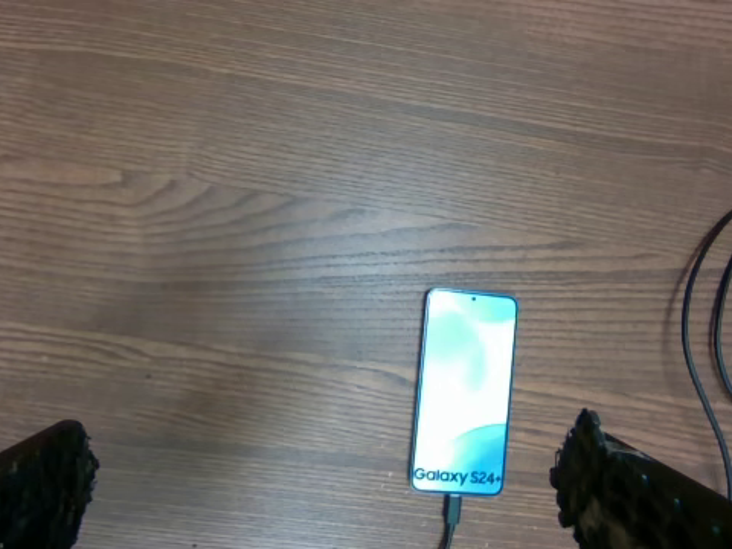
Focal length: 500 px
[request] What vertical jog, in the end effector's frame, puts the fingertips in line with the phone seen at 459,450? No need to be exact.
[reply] down: 22 cm
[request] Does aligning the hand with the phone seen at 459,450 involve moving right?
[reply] yes
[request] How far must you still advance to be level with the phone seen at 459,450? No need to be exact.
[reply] 22 cm
